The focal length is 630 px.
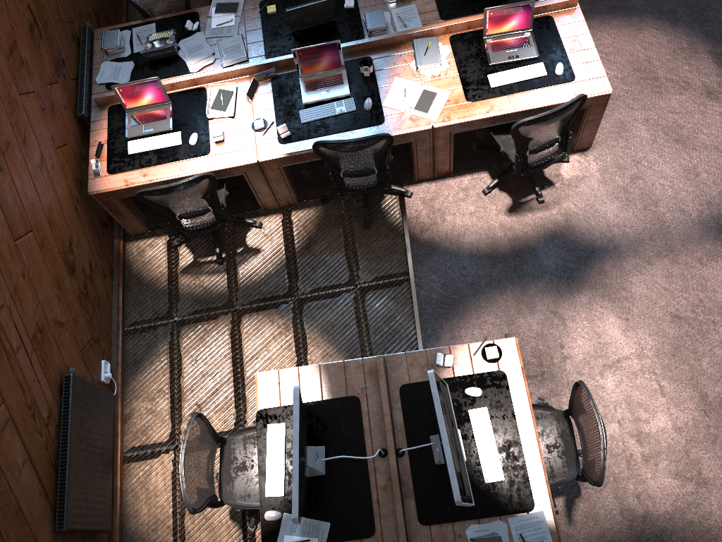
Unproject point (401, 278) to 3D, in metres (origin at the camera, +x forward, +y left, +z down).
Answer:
(5.11, -0.33, 0.06)

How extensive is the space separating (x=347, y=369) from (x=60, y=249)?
90.7 inches

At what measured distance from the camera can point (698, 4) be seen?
5818 millimetres

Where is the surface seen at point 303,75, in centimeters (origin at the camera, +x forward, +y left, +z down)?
(502, 46, -157)

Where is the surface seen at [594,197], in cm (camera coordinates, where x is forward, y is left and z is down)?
(517, -193, -60)

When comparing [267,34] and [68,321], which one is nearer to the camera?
[68,321]

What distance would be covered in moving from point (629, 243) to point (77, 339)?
4.29 m

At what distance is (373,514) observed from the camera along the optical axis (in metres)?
3.72

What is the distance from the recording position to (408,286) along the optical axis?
5074 millimetres

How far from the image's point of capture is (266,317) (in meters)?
5.12

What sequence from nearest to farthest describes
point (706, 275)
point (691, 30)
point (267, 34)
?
1. point (706, 275)
2. point (267, 34)
3. point (691, 30)

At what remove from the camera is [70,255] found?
468 centimetres

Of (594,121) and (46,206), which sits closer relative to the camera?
(46,206)

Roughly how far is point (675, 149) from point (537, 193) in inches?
48.9

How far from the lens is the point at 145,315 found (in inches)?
207

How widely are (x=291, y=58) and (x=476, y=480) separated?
3.50m

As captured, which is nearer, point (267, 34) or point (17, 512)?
point (17, 512)

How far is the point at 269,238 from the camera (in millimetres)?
5401

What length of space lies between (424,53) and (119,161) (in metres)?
2.58

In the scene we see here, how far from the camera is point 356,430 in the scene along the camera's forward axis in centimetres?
393

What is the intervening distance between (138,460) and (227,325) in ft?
4.00

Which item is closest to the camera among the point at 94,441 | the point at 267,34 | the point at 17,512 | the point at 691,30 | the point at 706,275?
the point at 17,512

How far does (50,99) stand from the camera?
4.81 metres
